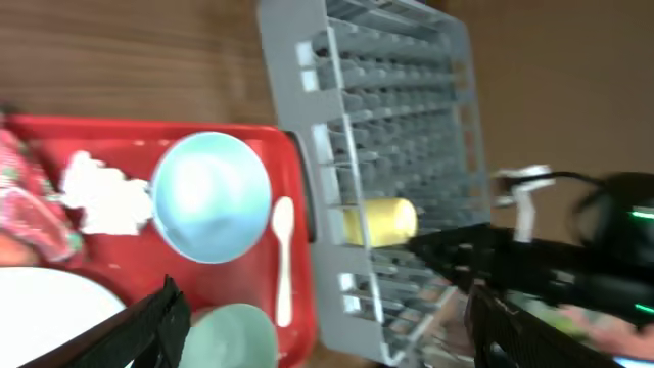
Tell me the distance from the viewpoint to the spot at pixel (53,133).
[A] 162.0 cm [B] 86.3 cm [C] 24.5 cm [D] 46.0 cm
C
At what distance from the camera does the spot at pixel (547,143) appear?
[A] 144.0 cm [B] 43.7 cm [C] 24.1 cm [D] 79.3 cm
D
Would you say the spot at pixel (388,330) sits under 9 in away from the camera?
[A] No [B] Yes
A
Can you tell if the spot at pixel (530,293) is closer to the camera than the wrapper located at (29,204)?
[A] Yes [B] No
B
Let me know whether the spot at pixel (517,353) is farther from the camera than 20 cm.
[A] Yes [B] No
B
